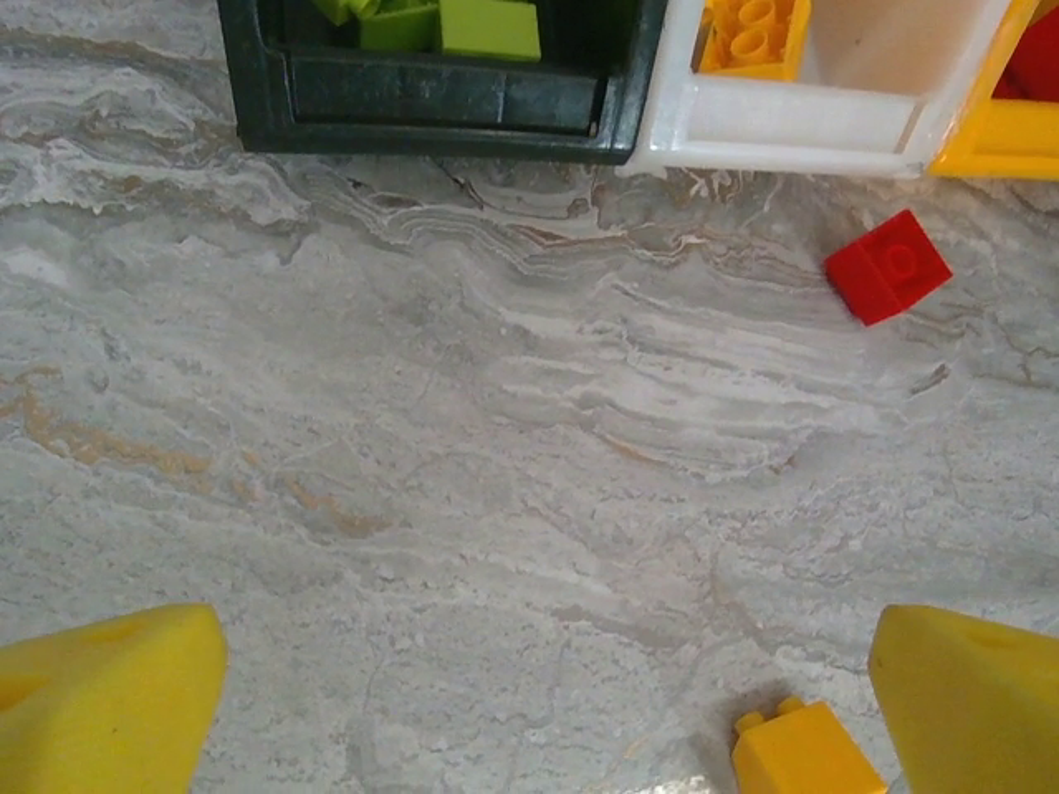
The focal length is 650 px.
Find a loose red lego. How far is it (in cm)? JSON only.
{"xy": [887, 265], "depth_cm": 24.3}
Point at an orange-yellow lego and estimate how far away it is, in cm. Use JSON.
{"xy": [805, 753], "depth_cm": 19.5}
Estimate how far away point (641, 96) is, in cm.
20.0
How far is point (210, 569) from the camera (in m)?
0.182
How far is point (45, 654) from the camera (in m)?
0.074
